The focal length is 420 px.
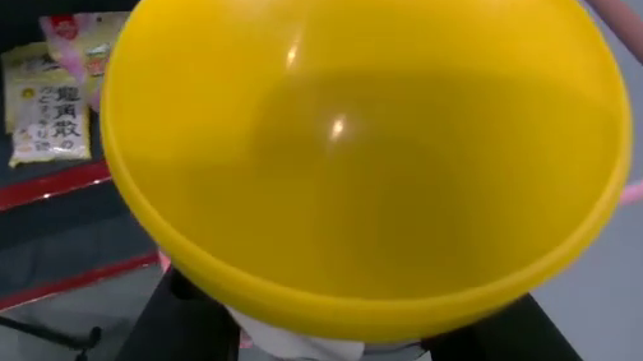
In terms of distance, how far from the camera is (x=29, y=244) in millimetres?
996

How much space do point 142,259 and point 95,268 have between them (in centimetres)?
11.4

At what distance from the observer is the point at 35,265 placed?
0.983 metres

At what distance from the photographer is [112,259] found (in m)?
1.013

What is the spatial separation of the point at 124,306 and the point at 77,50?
0.717 m

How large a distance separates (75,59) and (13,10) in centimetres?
21.4

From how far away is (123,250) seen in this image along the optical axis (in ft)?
3.358

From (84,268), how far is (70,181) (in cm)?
39.1

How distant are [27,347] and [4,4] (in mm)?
815

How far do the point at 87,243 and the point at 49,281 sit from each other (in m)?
0.125

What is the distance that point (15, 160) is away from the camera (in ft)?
2.196

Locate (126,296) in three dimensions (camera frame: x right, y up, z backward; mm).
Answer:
(-522, -312, -1078)

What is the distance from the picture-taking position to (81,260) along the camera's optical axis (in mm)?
1001

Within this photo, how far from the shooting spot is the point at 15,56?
75.0 centimetres

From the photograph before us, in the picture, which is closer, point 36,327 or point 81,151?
point 81,151

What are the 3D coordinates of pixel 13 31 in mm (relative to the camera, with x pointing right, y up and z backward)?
(-569, 277, -737)

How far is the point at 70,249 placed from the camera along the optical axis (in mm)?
1005

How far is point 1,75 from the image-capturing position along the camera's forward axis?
74.2 centimetres

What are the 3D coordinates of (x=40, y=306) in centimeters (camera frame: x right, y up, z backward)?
(-72.9, -32.8, -102.4)
